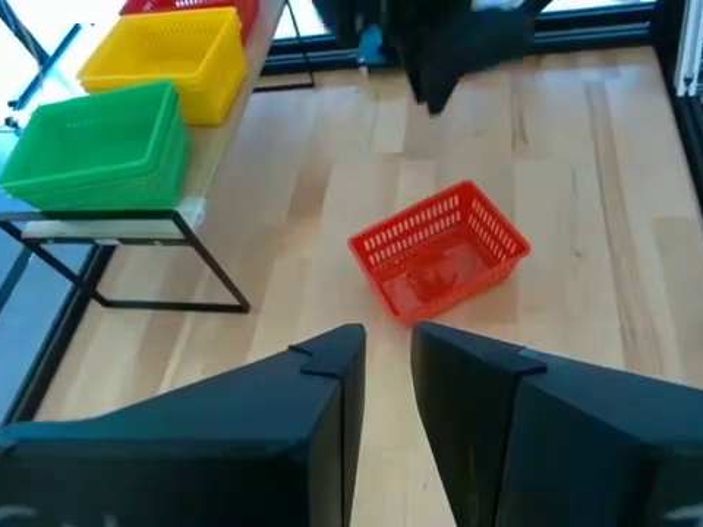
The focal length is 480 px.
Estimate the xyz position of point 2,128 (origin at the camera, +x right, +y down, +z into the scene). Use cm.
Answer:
(-198.9, -77.1, 262.5)

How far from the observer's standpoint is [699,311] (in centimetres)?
47.0

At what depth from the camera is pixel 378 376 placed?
19.12 inches

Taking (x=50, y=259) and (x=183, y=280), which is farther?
(x=183, y=280)

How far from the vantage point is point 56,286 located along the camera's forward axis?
1.86m

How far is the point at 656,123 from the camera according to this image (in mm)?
607

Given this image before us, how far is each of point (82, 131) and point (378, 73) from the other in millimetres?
458

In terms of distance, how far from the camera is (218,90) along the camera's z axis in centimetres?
49.0

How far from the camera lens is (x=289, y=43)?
82.3 cm

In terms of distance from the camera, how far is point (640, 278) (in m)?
0.50

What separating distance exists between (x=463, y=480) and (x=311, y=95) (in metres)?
0.76

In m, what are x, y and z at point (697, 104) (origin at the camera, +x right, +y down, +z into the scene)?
(0.441, -0.202, 0.610)

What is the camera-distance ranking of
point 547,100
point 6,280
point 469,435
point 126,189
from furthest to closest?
point 6,280, point 547,100, point 126,189, point 469,435

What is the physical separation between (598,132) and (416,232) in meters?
0.29

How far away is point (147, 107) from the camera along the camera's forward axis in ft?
1.54

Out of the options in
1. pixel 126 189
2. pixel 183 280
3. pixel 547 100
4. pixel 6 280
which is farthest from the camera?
pixel 6 280

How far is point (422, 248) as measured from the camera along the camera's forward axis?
56.2cm

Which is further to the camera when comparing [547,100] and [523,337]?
[547,100]

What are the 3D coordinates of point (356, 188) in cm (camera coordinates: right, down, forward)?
(0.7, -10.0, 63.5)

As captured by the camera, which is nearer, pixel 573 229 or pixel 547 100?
pixel 573 229

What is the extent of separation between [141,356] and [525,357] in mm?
561

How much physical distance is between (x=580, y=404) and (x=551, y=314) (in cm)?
47.7

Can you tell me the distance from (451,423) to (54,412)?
1.934ft
